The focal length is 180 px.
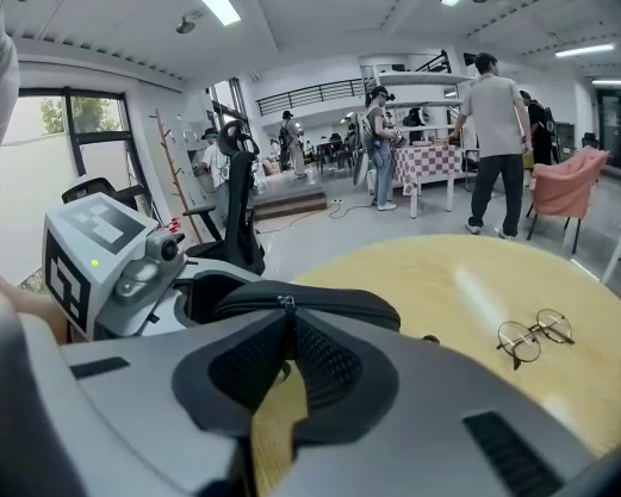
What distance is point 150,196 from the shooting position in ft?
6.776

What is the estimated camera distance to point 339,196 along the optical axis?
3.197 meters

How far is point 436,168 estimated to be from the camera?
63.47 inches

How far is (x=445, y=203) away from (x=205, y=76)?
4446mm

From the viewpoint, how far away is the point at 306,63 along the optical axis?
3.811 m

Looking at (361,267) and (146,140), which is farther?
(146,140)

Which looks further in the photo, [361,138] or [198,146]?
[198,146]

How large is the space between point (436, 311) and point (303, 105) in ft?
20.786

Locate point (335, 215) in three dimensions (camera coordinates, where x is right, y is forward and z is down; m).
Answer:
(0.356, 2.497, -0.464)

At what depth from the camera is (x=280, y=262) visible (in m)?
1.792

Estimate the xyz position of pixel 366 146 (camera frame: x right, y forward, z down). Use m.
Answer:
(0.651, 1.792, -1.130)

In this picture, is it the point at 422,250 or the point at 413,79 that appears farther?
the point at 413,79

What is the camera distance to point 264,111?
15.572 feet

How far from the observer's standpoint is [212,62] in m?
1.805

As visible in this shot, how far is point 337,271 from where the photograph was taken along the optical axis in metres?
0.308

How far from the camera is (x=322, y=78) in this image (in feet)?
13.437

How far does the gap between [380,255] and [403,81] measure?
3.450m

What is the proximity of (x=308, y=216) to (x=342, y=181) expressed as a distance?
1469 mm

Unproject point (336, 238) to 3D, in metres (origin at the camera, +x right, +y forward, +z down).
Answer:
(0.283, 1.939, -0.100)

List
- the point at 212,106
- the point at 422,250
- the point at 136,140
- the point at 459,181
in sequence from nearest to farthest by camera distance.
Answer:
the point at 422,250 → the point at 136,140 → the point at 459,181 → the point at 212,106

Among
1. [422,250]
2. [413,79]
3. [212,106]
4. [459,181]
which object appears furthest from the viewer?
[212,106]

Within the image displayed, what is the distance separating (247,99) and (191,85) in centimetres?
302.1

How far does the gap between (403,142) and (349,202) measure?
1.236 metres
